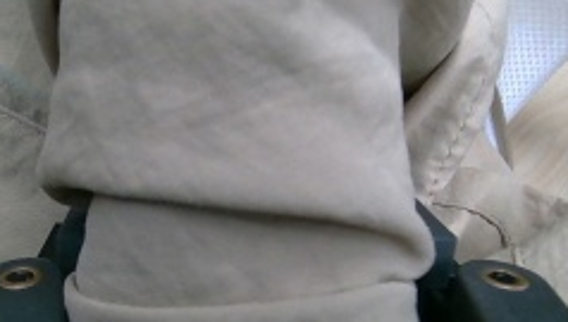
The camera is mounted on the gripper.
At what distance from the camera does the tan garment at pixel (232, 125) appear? approximately 63 mm
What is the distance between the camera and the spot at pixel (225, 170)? approximately 62 mm
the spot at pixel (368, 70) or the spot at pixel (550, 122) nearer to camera the spot at pixel (368, 70)
